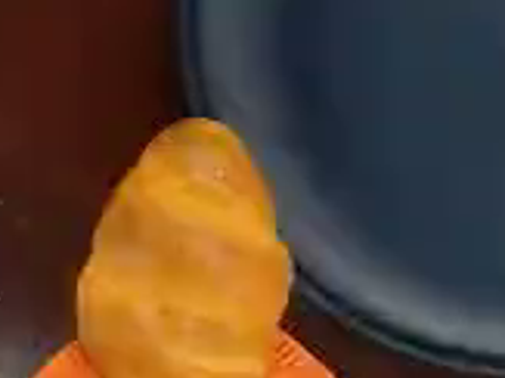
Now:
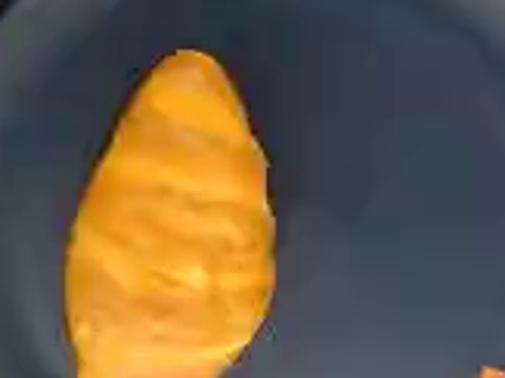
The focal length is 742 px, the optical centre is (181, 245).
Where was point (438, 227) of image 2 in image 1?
out of view
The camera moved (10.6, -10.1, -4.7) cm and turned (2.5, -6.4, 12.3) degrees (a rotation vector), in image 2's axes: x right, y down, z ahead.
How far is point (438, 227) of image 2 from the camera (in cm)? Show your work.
Match in image 1: out of view, so can't triangulate
Estimated depth ~ 25.4 cm
